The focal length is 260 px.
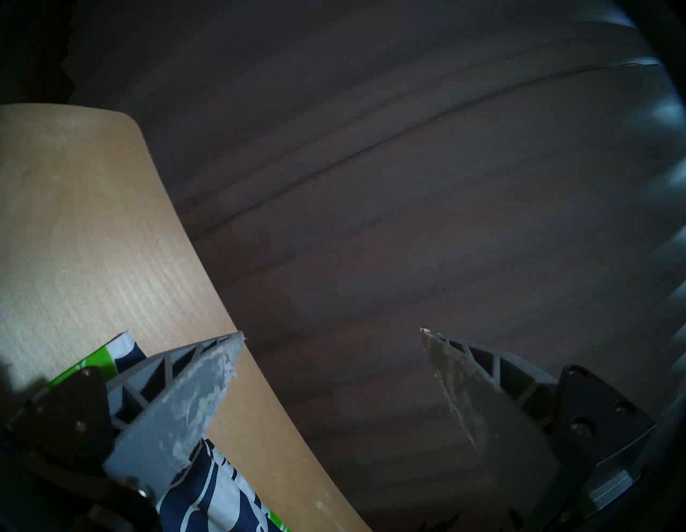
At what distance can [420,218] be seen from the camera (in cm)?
70.0

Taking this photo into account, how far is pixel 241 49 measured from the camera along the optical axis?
2.038 feet

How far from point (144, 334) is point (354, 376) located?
78.0 cm

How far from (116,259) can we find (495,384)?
0.244 m

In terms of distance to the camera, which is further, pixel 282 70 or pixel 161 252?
pixel 282 70

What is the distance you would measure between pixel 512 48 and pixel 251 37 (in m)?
0.691

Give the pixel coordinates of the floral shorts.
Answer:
(219,494)

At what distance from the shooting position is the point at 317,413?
92.8 cm

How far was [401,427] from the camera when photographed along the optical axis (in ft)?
2.896

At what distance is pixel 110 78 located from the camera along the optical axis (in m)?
0.678

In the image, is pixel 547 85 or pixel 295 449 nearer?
pixel 295 449

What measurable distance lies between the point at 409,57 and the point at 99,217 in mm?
727

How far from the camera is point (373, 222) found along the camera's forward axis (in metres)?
0.720

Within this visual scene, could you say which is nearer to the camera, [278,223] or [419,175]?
[419,175]

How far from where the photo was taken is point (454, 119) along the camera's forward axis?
2.026ft

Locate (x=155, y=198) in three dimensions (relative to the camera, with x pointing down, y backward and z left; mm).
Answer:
(-63, -234, 176)

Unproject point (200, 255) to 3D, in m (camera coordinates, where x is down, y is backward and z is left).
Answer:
(-0.027, -0.822, 0.448)

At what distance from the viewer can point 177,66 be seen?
652 millimetres
